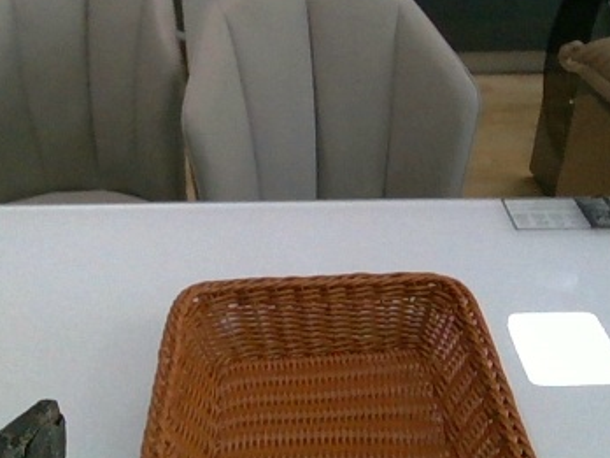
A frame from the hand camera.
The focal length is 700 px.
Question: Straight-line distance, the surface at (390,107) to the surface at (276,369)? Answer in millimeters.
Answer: Estimated: 680 millimeters.

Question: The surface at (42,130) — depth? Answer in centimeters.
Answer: It's about 143.3 centimeters away.

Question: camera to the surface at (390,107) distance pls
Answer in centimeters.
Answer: Close to 115.5 centimeters.

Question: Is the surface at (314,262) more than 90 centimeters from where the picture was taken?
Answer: no

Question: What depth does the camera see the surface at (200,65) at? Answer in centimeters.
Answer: The camera is 107.8 centimeters from the surface at (200,65).

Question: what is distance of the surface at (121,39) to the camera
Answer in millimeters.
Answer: About 1345 millimeters from the camera.

